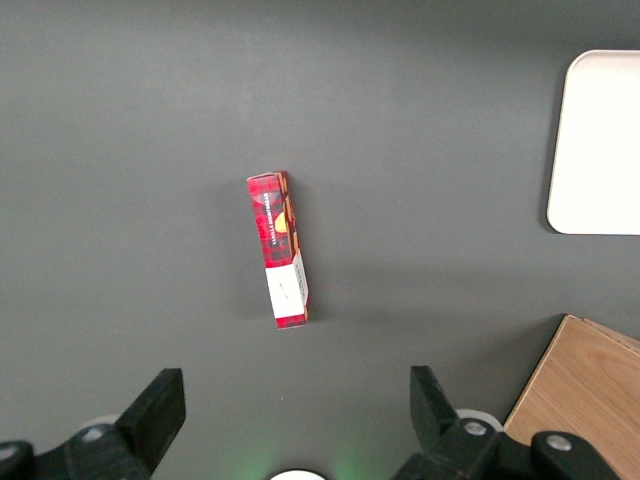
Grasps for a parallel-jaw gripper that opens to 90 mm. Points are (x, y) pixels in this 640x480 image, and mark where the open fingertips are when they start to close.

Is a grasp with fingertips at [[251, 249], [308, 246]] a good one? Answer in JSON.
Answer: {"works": true}

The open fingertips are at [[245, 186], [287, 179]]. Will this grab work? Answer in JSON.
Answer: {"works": false, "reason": "off_balance"}

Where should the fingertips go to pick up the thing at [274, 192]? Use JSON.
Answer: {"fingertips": [[259, 253], [300, 246]]}

